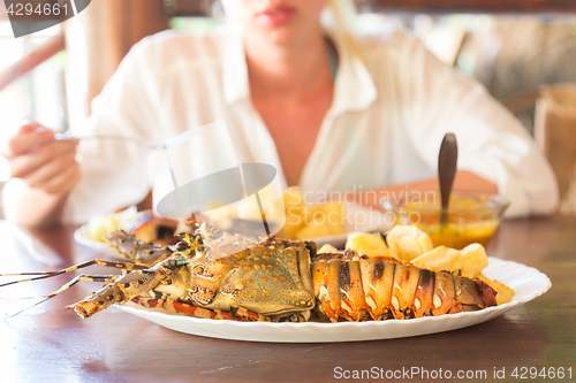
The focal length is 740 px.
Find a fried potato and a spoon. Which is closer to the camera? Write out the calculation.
Fried potato: at (369, 245), depth ≈ 66.4 cm
Spoon: at (447, 171), depth ≈ 77.5 cm
Compare the depths: 66.4 < 77.5
Closer to the camera: fried potato
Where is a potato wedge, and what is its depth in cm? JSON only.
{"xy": [439, 260], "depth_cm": 62.0}
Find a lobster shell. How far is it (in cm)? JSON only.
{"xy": [391, 289], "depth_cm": 59.3}
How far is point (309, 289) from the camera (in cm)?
59.4
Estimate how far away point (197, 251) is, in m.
0.590
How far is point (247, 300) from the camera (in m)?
0.586
